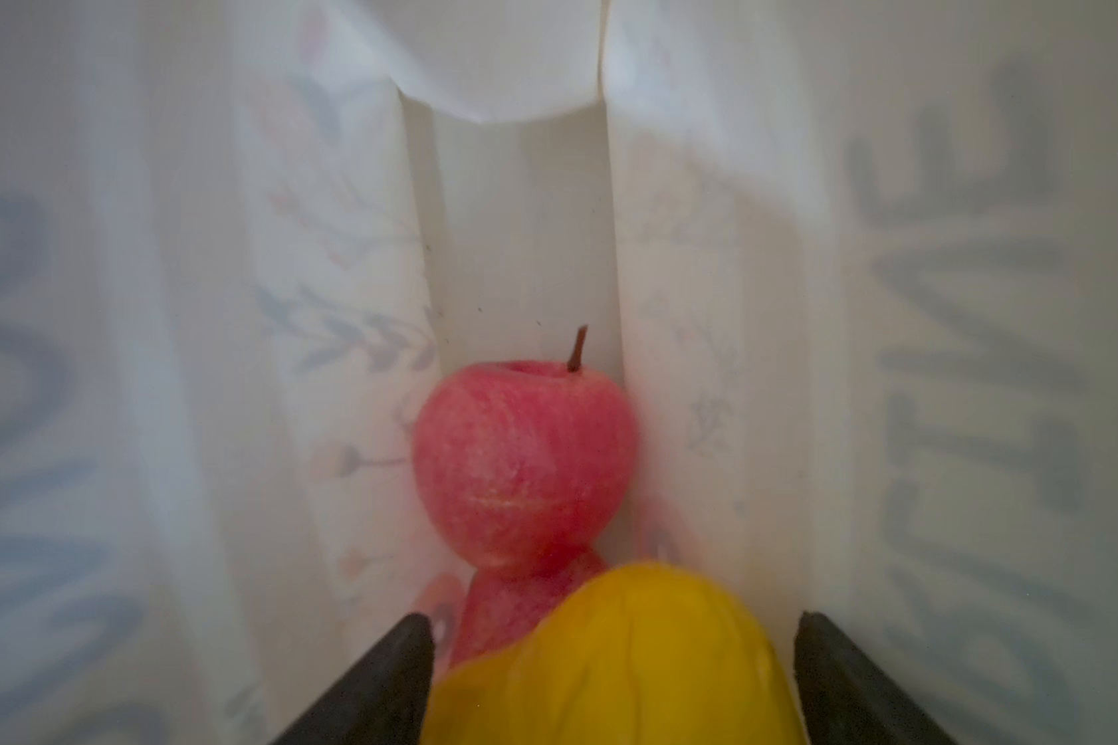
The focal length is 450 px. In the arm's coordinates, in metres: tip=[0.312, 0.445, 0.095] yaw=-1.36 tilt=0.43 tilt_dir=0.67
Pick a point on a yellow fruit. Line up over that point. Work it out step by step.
Yellow fruit: pixel (639, 699)
Spot straight below the gripper: (607, 640)
Gap right in the image ≈ 0.009 m
Gap up in the image ≈ 0.001 m
Image right, in the arm's axes = (cos(yaw), sin(yaw)) = (cos(-1.36), sin(-1.36)) = (0.209, -0.978)
Image up, in the arm's axes = (-sin(yaw), cos(yaw)) = (0.978, 0.209)
Move = gap right × image right + gap up × image up = 0.009 × (0.209, -0.978) + 0.001 × (0.978, 0.209) = (0.003, -0.009) m
Goal = tip + move = (0.312, 0.445) + (0.003, -0.009) = (0.315, 0.436) m
Length of the move = √(0.003² + (-0.009)²) = 0.009 m
Lined up before the move (within 0.02 m)? 0.009 < 0.02, so yes
